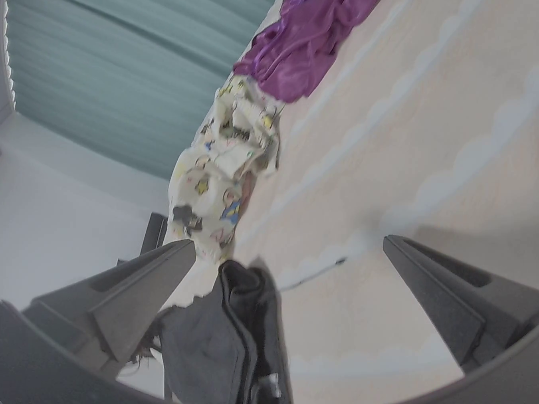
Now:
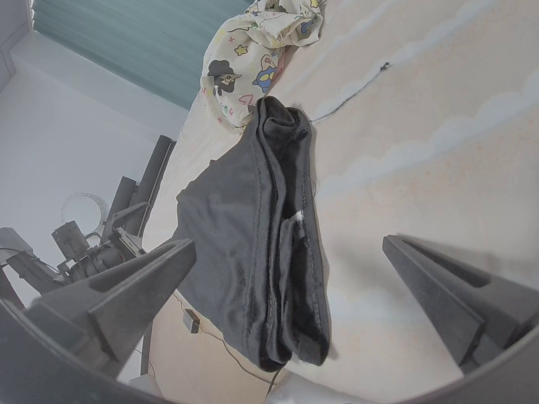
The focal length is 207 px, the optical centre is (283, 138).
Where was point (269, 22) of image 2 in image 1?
[223, 158]
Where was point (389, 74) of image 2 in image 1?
[344, 270]
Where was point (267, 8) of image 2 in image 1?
[222, 129]
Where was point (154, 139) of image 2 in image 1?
[146, 216]
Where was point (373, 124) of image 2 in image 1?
[328, 322]
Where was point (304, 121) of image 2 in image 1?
[268, 283]
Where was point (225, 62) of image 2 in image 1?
[187, 207]
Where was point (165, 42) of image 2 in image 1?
[144, 122]
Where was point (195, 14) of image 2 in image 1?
[170, 92]
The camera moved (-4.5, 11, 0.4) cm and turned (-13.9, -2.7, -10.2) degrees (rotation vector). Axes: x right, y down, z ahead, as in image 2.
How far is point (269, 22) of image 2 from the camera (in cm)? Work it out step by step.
In image 1: (223, 158)
Lens distortion: too large to triangulate
Depth: about 26.3 cm
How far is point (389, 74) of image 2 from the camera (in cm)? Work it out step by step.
In image 1: (344, 270)
Lens distortion: too large to triangulate
Depth: about 14.0 cm
